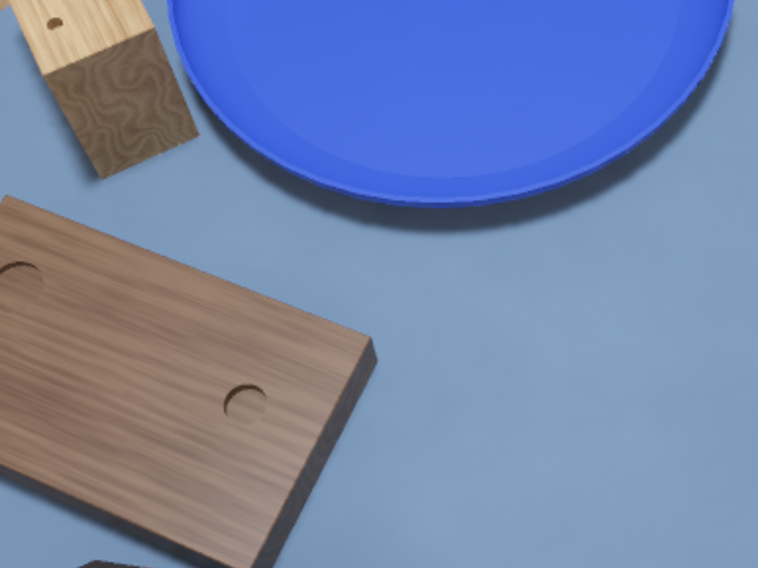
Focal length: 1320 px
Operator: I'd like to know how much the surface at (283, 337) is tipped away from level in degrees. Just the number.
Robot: 0
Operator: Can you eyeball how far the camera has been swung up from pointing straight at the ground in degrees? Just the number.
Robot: 28
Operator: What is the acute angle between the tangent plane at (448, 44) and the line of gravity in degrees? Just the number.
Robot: 90
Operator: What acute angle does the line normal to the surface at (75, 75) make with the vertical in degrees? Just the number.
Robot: 90
